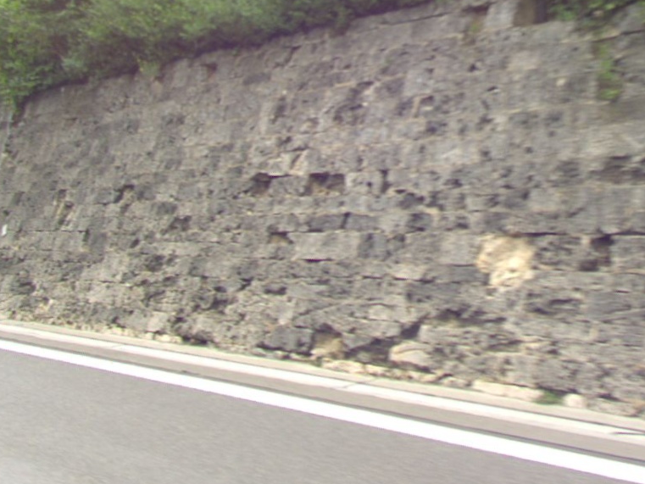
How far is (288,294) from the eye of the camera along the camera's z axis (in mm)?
9314

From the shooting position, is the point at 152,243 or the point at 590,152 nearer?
the point at 590,152

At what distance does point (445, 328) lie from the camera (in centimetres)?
765

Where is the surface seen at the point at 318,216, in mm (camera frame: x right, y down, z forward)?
(-27, -280, 9453)

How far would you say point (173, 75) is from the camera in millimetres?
12954

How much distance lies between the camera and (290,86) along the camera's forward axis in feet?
35.1

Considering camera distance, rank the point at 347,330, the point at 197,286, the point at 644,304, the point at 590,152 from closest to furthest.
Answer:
the point at 644,304 < the point at 590,152 < the point at 347,330 < the point at 197,286

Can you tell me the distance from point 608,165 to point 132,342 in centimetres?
661

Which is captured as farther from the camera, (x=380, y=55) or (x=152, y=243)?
(x=152, y=243)

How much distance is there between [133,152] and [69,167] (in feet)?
5.86

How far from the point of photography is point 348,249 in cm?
893

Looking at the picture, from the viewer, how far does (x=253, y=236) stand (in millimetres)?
10150

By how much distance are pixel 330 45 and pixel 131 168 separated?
392cm

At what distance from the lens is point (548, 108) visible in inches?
302

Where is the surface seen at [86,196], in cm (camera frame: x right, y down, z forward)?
(-362, -70, 1346)

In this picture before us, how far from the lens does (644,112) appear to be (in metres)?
6.98

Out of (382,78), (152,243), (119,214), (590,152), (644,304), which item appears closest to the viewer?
(644,304)

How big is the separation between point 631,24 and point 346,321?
12.8 ft

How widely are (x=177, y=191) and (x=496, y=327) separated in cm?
582

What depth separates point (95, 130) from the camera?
1403cm

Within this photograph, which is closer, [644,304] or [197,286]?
[644,304]

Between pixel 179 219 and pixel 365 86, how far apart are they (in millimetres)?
3305

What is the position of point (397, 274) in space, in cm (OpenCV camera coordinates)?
(75, 30, 831)
